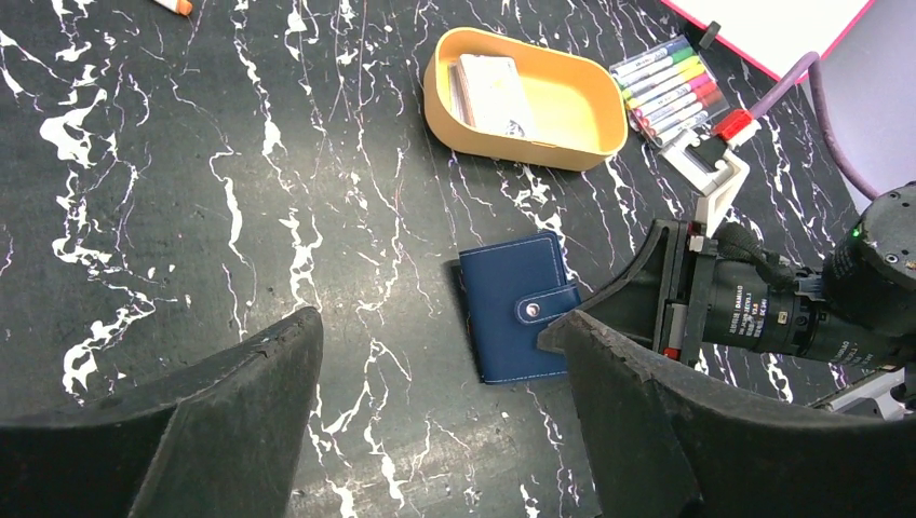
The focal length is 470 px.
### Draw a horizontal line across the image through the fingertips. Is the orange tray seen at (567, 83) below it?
No.

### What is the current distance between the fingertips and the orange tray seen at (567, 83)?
Distance from the claw tips to the orange tray seen at (567, 83) is estimated at 386 millimetres.

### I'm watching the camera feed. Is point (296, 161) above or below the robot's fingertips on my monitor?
Point (296, 161) appears above the robot's fingertips in the shot.

